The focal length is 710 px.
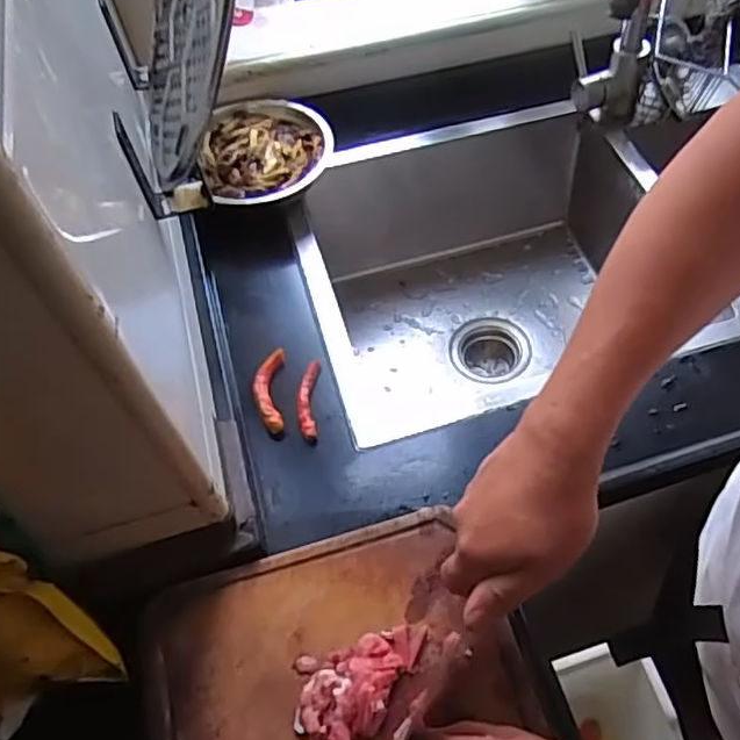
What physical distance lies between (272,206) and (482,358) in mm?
373

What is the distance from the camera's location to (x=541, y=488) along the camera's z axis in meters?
0.417

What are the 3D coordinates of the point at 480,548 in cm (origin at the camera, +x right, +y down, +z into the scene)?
(6.9, 11.1, 43.5)

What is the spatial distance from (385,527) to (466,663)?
125 millimetres

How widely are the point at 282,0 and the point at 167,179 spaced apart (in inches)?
16.26

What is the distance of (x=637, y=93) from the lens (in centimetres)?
85.6

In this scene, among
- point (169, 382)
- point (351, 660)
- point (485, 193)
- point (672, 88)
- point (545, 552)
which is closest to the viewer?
point (545, 552)

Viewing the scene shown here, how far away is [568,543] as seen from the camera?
41.5cm

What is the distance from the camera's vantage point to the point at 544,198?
99.6 centimetres

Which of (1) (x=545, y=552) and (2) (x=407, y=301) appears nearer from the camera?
(1) (x=545, y=552)

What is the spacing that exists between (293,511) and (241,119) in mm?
496

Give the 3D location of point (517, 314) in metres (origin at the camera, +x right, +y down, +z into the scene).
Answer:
(0.208, -0.078, 0.983)

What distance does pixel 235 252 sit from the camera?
0.819 metres

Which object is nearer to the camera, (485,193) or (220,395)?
(220,395)

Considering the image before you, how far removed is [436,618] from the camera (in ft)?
1.776

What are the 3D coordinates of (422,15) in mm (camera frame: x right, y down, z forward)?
(72, -476, 959)

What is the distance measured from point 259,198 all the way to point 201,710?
505mm

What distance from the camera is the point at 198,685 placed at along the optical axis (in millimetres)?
534

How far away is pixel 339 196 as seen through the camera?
3.021 feet

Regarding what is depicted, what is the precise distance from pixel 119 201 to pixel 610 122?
61.1 cm

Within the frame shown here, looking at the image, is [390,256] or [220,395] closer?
[220,395]

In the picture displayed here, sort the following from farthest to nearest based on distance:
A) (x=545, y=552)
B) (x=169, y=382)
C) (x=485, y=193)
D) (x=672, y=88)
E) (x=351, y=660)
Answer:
1. (x=485, y=193)
2. (x=672, y=88)
3. (x=169, y=382)
4. (x=351, y=660)
5. (x=545, y=552)

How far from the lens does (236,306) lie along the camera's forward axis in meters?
0.855
